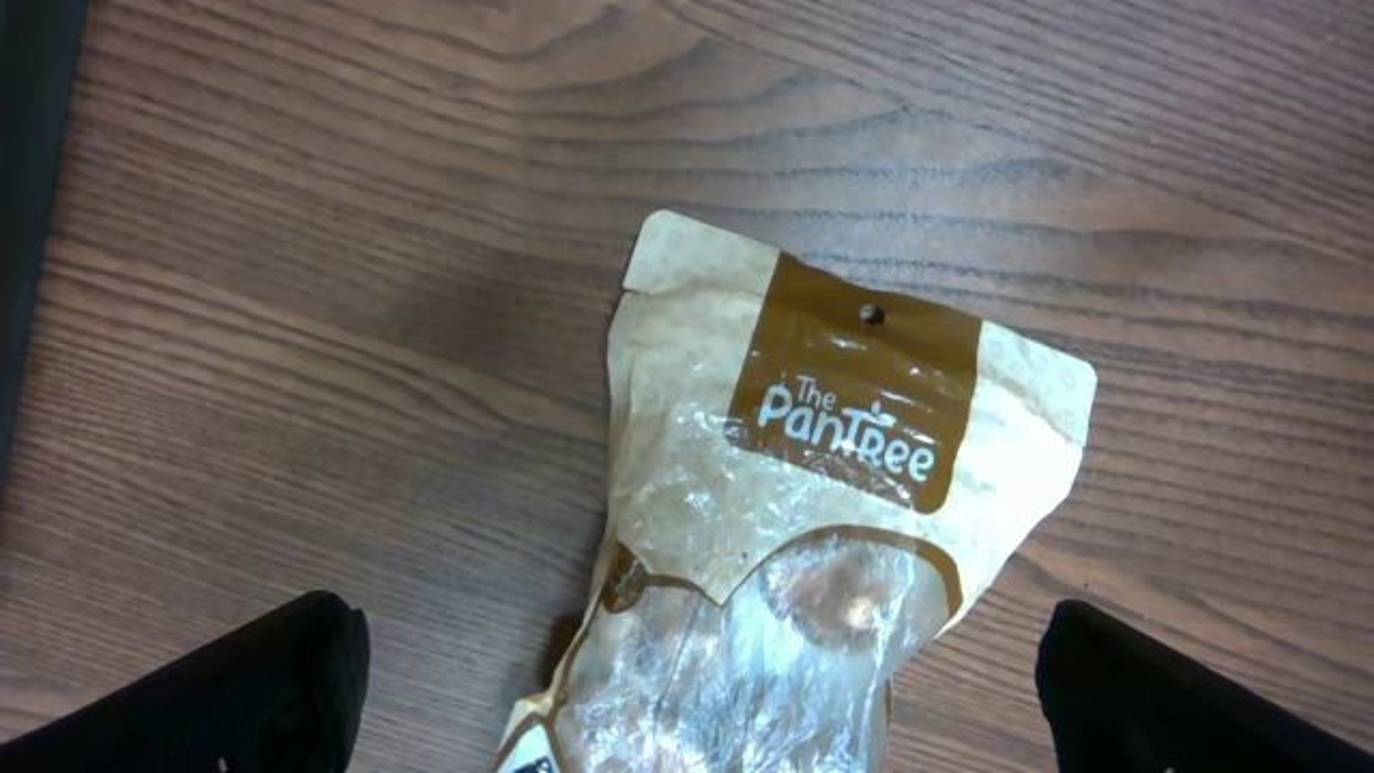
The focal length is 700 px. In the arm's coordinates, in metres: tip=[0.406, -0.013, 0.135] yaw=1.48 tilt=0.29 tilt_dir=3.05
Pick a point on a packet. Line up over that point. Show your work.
Packet: at (851, 428)
Going straight down, the gripper lands at: (686, 437)
Offset right in the image ≈ 0.049 m
Offset up in the image ≈ 0.004 m
Image right, in the arm's axes = (cos(yaw), sin(yaw)) = (cos(1.48), sin(1.48)) = (0.091, 0.996)
Image up, in the arm's axes = (-sin(yaw), cos(yaw)) = (-0.996, 0.091)
Move = offset right · image right + offset up · image up = 0.049 · (0.091, 0.996) + 0.004 · (-0.996, 0.091) = (0.000, 0.049) m
Goal = tip + move = (0.406, -0.013) + (0.000, 0.049) = (0.406, 0.036) m
Distance to move = √(0.000² + 0.049²) = 0.049 m
Lined up already (within 0.02 m)? 0.049 ≥ 0.02, so no
